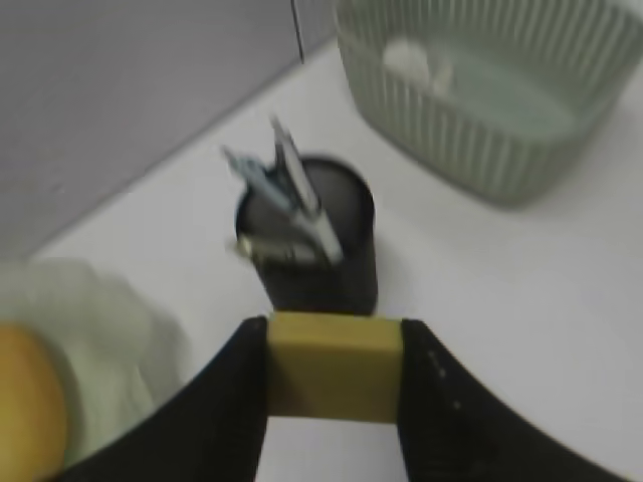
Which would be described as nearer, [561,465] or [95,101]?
[561,465]

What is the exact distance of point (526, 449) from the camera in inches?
2.68

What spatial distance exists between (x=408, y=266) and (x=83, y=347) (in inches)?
9.21

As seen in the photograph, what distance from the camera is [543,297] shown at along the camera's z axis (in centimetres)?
34.8

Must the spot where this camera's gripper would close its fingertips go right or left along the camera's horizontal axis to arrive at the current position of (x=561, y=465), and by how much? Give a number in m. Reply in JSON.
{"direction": "right", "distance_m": 0.028}

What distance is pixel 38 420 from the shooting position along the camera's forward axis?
0.973ft

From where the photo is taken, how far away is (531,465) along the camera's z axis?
0.210ft

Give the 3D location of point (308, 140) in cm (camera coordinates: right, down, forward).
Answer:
(-1.2, -7.9, 46.2)

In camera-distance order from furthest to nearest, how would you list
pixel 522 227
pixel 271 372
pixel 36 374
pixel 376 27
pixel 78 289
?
pixel 376 27 → pixel 522 227 → pixel 78 289 → pixel 36 374 → pixel 271 372

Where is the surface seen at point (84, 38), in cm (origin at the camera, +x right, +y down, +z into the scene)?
(-15.5, -12.1, 32.6)

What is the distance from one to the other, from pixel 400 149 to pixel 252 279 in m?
0.17

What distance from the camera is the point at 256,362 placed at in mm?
99

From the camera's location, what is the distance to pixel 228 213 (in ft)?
1.37

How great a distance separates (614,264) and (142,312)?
34.1 cm

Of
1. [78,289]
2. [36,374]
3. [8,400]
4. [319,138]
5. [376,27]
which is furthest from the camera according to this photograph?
[319,138]

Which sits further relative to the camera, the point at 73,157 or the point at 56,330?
the point at 73,157

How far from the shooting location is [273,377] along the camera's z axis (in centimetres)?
10.6

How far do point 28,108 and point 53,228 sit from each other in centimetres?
10.5

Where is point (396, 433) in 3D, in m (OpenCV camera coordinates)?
(0.046, 0.129, 0.306)

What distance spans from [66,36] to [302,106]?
0.732 ft

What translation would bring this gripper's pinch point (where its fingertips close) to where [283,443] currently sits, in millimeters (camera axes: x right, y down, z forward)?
(-26, 101, 188)

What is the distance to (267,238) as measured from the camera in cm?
27.0

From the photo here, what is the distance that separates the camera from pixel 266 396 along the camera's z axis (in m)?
0.11

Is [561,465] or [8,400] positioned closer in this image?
[561,465]

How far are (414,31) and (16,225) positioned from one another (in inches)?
14.54

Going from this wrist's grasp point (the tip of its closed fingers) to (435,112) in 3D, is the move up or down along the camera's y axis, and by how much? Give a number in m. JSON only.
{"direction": "up", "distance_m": 0.112}

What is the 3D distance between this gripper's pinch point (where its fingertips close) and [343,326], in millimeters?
19
